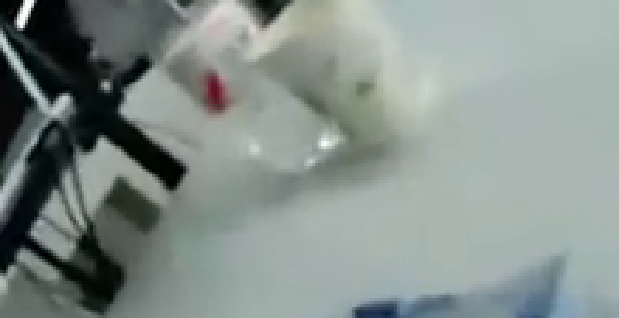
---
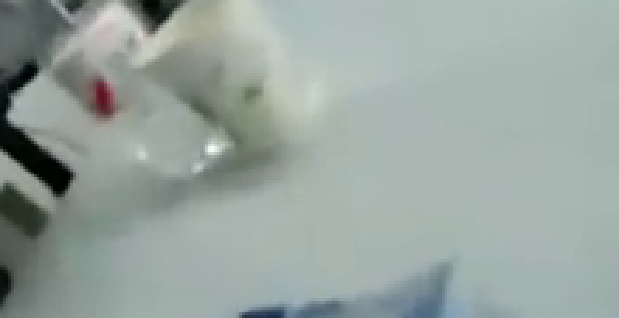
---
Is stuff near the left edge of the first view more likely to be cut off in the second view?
Yes.

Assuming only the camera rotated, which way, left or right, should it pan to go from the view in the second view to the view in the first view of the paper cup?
Left.

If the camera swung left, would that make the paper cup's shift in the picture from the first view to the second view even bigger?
No.

